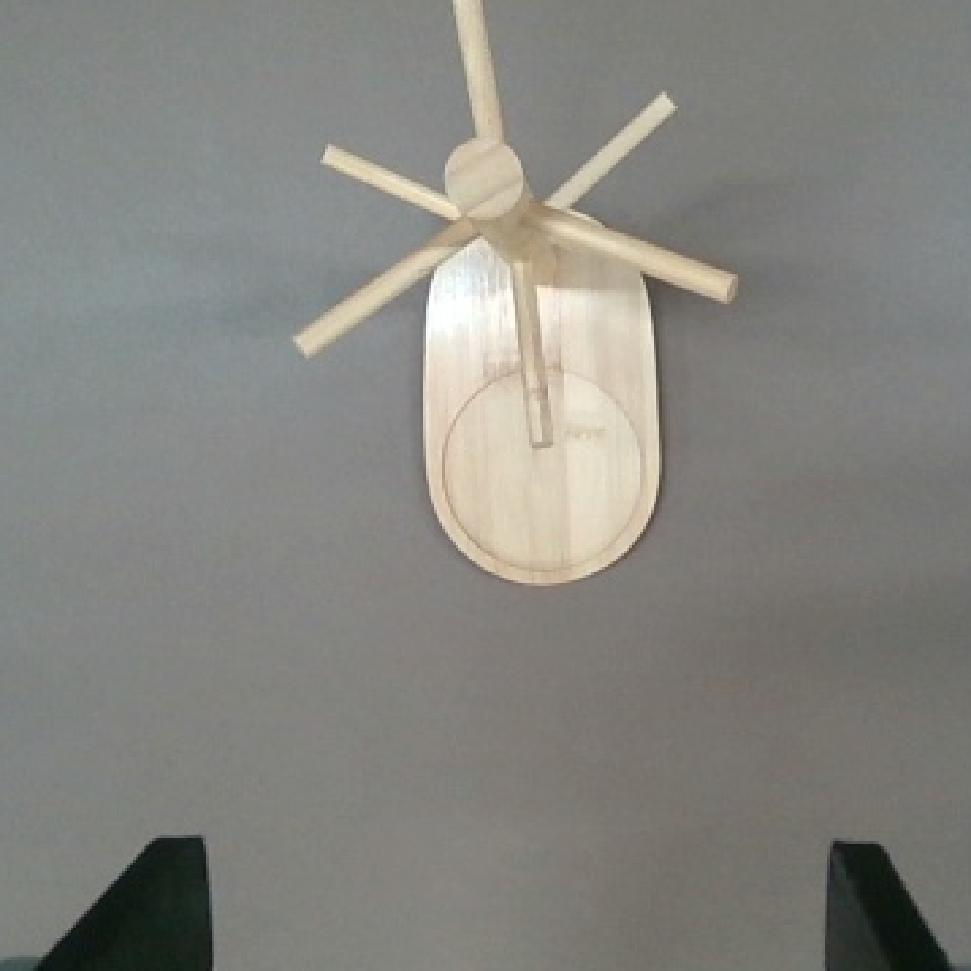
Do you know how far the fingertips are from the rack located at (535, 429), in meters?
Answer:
The Euclidean distance from the gripper fingertips to the rack located at (535, 429) is 0.289 m.
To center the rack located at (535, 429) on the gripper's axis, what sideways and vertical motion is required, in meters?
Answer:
The in-plane displacement from the gripper axis to the rack located at (535, 429) amounts to 0.010 m to the left and 0.070 m up.
